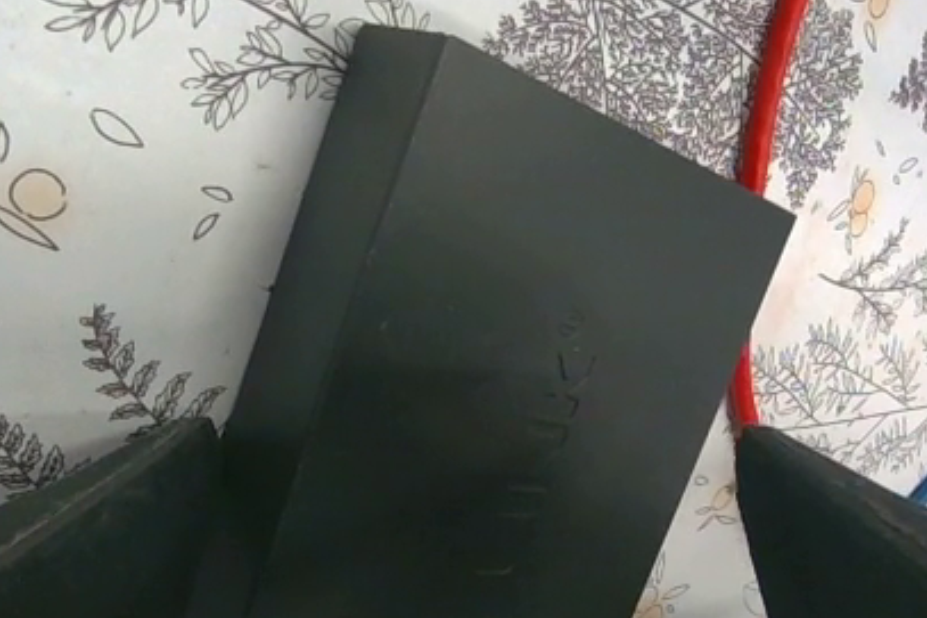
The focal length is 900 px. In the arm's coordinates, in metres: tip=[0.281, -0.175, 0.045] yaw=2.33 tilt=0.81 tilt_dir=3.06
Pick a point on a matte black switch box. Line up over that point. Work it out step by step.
Matte black switch box: at (515, 299)
Going straight down, the gripper lands at: (464, 439)
Error right in the picture ≈ 0.011 m
Error up in the picture ≈ 0.023 m
Picture right, in the arm's axes = (cos(yaw), sin(yaw)) = (cos(2.33), sin(2.33)) = (-0.688, 0.725)
Picture up, in the arm's axes = (-sin(yaw), cos(yaw)) = (-0.725, -0.688)
Move = error right × picture right + error up × picture up = 0.011 × (-0.688, 0.725) + 0.023 × (-0.725, -0.688) = (-0.024, -0.008) m
Goal = tip + move = (0.281, -0.175) + (-0.024, -0.008) = (0.257, -0.183) m
Length of the move = √((-0.024)² + (-0.008)²) = 0.025 m
Already lined up (within 0.02 m)? 0.025 ≥ 0.02, so no
